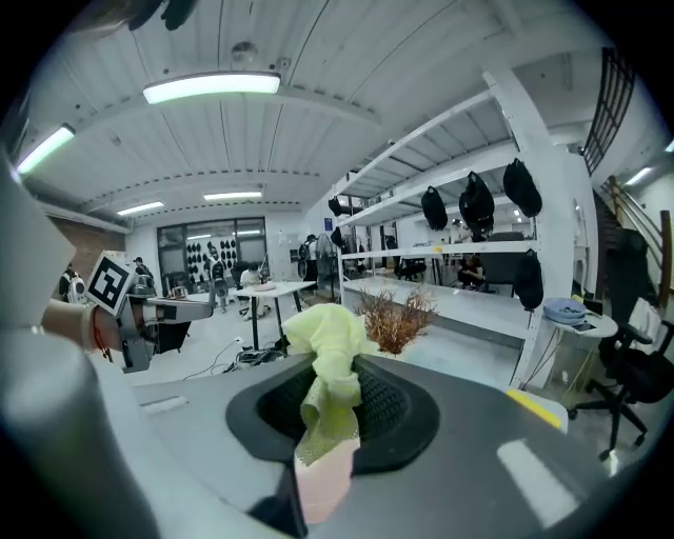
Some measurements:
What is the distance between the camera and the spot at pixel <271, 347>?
162.0 cm
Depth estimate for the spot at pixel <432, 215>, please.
84.7 cm
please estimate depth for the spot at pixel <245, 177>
261.1 cm
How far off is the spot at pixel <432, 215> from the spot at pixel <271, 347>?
194.1 cm
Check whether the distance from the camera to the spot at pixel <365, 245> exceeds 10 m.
No
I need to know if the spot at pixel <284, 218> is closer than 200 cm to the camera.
No
